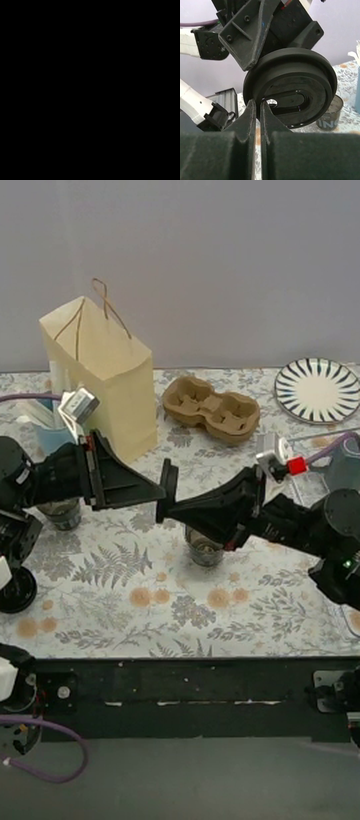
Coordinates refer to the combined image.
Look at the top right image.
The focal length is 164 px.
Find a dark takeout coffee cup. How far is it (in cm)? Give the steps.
Pixel: (330, 114)
Edges: (322, 129), (343, 101)
Size in the image = sqrt((343 - 322)^2 + (129 - 101)^2) = 35 px
Real size ≈ 10.2 cm
Depth = focal length * real size / size in the image = 164 * 10.2 / 35 = 47.8 cm
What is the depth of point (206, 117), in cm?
44.7
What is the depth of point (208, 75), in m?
0.75
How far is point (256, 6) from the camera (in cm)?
17.9
